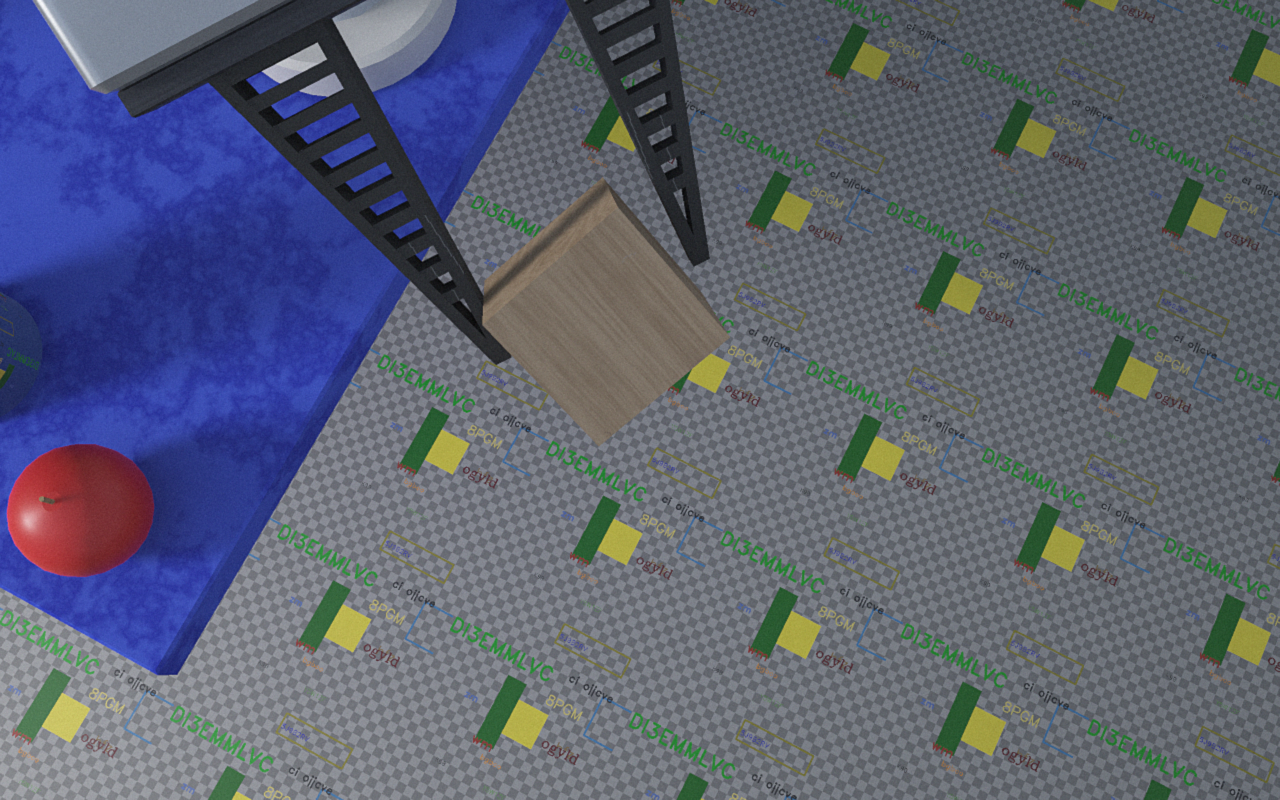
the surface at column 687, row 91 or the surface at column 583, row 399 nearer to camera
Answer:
The surface at column 583, row 399 is closest.
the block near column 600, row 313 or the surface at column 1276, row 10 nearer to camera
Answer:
The block near column 600, row 313 is closest.
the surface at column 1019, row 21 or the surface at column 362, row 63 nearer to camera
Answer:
The surface at column 362, row 63 is closest.
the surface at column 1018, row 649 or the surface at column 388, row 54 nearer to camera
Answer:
The surface at column 388, row 54 is closest.
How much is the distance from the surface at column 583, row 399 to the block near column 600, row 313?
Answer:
20 mm
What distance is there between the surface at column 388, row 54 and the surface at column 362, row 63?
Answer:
15 mm or so.
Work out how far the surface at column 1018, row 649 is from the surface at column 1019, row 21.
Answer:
I'd say 745 mm.
